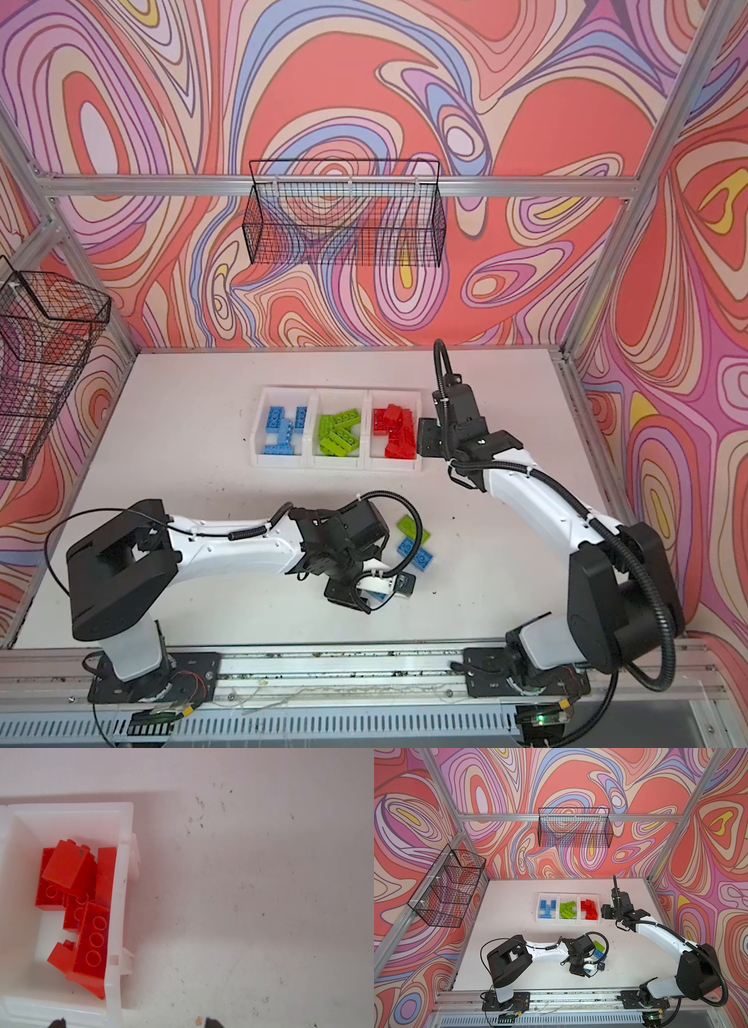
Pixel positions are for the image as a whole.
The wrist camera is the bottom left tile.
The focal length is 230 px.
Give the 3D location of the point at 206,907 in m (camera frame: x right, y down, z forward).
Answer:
(0.017, 0.020, 0.254)

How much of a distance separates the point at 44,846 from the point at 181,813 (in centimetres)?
16.3

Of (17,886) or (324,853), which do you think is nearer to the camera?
(17,886)

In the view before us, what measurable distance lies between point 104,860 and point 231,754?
21.2cm

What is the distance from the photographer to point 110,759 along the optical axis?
0.312 m

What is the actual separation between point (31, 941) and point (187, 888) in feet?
0.576

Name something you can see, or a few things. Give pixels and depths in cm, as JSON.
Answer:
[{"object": "red bin", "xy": [14, 918], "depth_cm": 18.5}]

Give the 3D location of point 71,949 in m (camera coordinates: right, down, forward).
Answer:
(-0.109, 0.054, 0.198)

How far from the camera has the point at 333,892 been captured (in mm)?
270

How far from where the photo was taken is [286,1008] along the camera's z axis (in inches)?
9.07

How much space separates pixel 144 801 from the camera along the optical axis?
29.3cm

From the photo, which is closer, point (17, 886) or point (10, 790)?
point (17, 886)

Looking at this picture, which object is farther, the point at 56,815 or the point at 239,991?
the point at 239,991

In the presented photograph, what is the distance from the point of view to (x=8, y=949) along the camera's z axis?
0.177 metres

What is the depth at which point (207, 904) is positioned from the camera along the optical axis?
255mm

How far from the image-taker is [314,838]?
28.8 cm

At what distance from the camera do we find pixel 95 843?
0.226 m

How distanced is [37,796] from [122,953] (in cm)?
26.0
